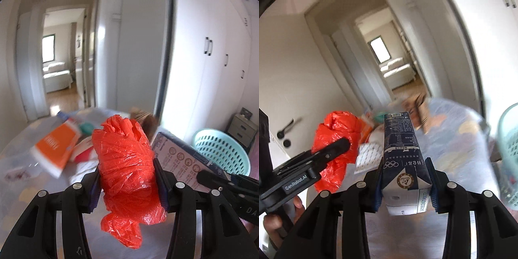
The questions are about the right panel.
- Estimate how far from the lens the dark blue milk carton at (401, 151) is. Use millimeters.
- ~112 mm
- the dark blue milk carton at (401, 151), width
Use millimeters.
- ~35 mm
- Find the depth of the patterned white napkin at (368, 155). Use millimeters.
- ~293 mm
